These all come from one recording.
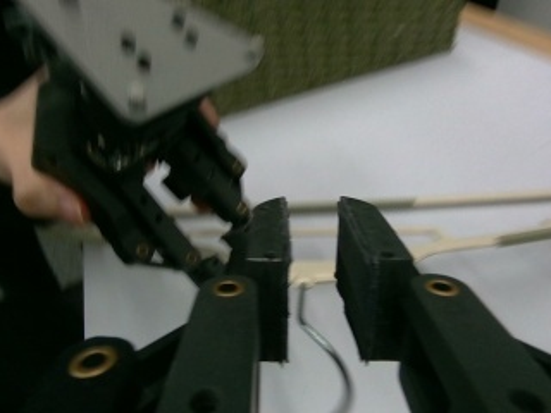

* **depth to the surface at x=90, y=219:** 160 mm
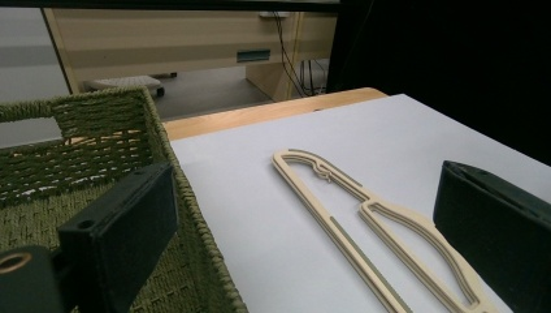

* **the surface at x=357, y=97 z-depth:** 713 mm
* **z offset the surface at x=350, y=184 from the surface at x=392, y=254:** 80 mm
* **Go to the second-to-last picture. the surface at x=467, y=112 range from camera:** 346 mm
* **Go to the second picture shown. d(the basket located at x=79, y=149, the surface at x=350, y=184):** 341 mm
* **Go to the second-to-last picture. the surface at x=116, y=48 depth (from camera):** 124 mm
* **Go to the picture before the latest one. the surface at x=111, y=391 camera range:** 53 mm
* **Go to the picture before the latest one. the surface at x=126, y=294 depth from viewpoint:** 245 mm
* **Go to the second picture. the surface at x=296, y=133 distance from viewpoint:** 508 mm
